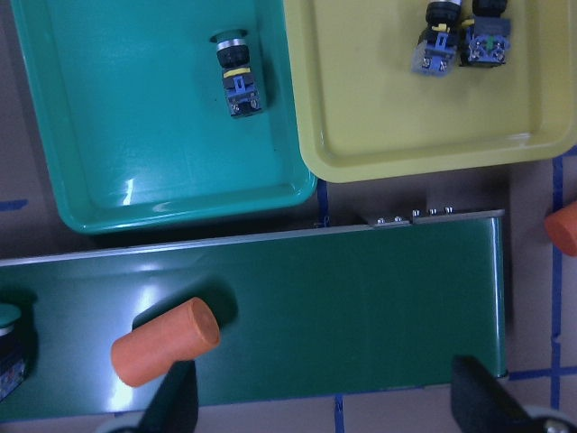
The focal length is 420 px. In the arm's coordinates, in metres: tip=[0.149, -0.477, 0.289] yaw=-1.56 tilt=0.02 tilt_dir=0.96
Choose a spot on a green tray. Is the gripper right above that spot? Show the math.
Green tray: at (145, 146)
Spot straight below the gripper: (308, 257)
Offset right in the picture ≈ -0.163 m
Offset up in the picture ≈ 0.105 m
Picture right, in the arm's axes = (cos(yaw), sin(yaw)) = (cos(-1.56), sin(-1.56)) = (0.011, -1.000)
Picture up, in the arm's axes = (-sin(yaw), cos(yaw)) = (1.000, 0.011)
Move = offset right · picture right + offset up · picture up = -0.163 · (0.011, -1.000) + 0.105 · (1.000, 0.011) = (0.103, 0.164) m
Target = tip + move = (0.149, -0.477) + (0.103, 0.164) = (0.252, -0.313) m
Distance to move = √(0.103² + 0.164²) = 0.194 m
Lined up (within 0.02 m)? 0.194 ≥ 0.02, so no
